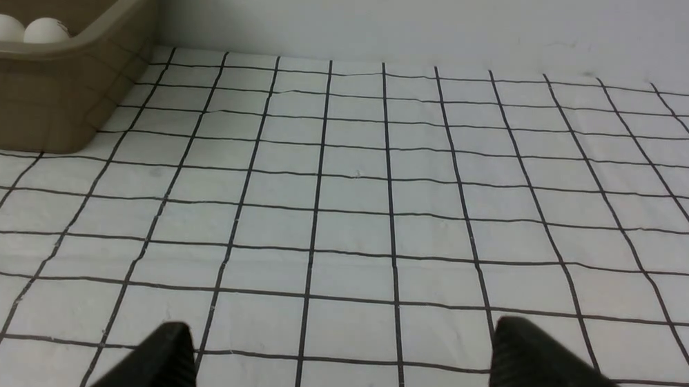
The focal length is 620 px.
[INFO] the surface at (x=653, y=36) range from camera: 55.1 centimetres
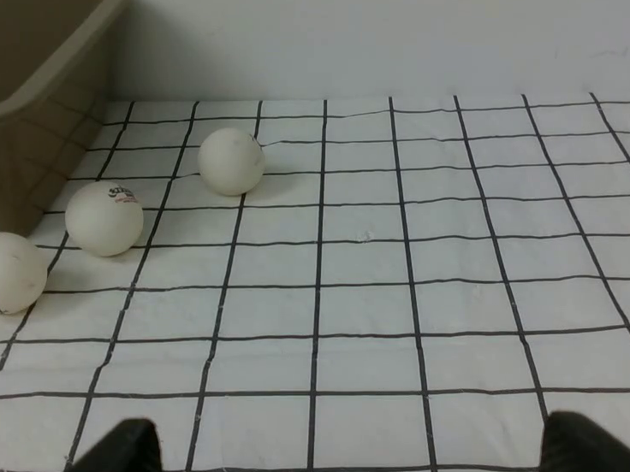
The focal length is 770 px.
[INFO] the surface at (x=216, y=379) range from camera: 33.8 centimetres
